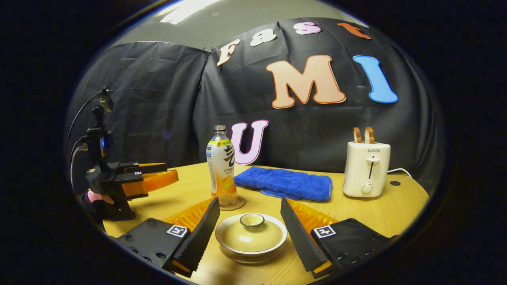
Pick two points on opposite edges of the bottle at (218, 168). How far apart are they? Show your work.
Physical span ≈ 5.3 cm
Edge pixels: (209, 170), (234, 165)
Apparent span = √((234 − 209)² + (170 − 165)²) = 25 px
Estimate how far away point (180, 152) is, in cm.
90.6
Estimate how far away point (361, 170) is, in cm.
24.0
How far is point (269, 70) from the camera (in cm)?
62.0
